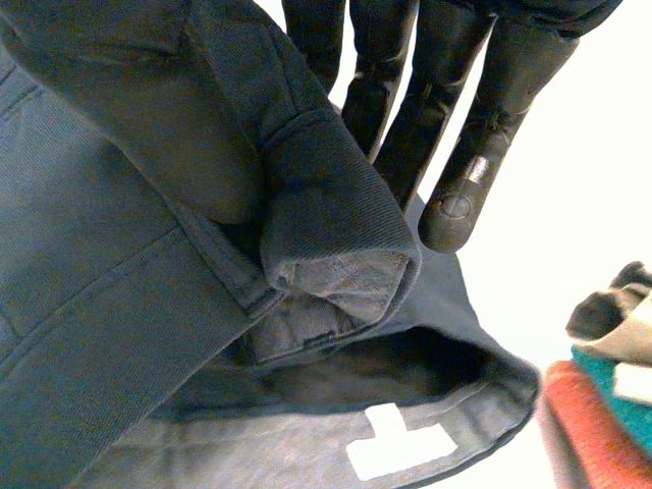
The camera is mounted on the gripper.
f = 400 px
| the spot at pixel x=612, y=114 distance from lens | 58.0cm |
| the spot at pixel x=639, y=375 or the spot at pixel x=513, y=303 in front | The spot at pixel x=639, y=375 |
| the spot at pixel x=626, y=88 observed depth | 56.6cm |
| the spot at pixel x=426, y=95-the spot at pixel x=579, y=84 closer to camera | The spot at pixel x=426, y=95 |
